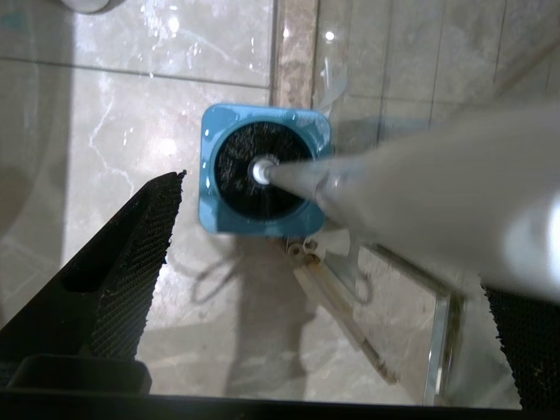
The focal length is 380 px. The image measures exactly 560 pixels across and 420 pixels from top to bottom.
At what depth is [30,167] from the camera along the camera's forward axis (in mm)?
436

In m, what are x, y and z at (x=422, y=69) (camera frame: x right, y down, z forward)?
(0.181, -0.179, 0.470)

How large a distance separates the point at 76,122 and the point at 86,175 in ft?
0.203

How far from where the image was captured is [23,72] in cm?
42.1

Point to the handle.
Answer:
[436,174]

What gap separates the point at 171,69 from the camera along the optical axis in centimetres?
44.4

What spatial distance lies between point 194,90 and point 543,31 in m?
0.461

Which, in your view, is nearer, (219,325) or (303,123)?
(303,123)

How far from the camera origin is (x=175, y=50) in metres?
0.442

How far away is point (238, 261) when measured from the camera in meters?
0.492

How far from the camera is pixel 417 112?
1.570 feet

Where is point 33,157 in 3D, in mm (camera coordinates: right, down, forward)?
(-285, -61, 435)

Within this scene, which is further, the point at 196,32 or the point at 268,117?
the point at 196,32

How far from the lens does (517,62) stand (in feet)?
1.589

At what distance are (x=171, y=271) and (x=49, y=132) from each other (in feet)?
0.708

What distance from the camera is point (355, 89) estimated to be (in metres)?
0.458

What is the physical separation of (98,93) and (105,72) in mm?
25
